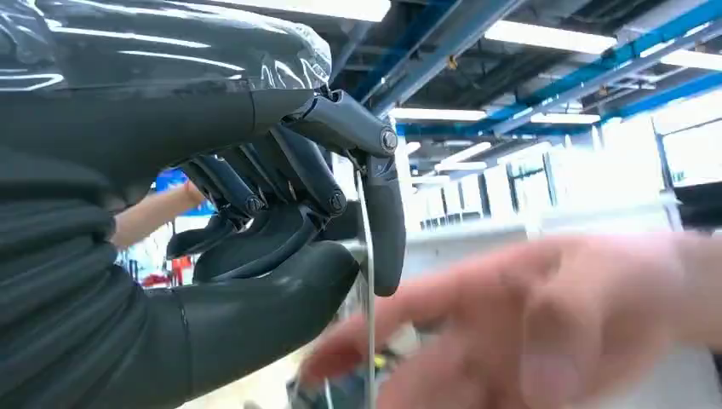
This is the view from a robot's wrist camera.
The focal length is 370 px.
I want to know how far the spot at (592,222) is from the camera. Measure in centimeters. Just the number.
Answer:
33.8
